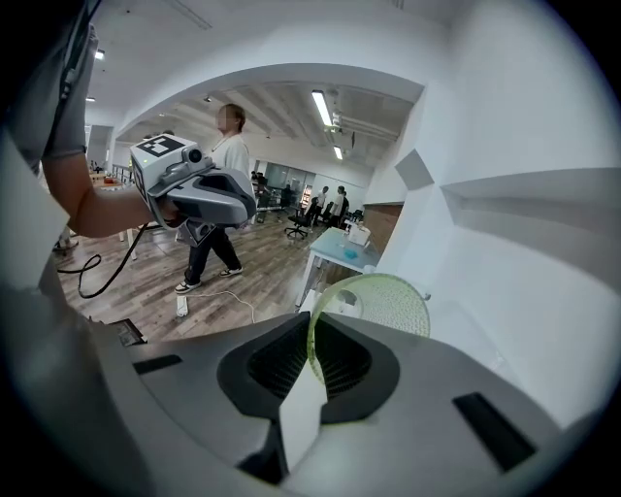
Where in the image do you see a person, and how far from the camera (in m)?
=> (205,256), 1.30 m
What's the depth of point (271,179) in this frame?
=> 5.28 m
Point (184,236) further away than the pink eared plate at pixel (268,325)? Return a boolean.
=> There isn't a pink eared plate in this view.
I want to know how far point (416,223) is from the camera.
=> 0.67 m
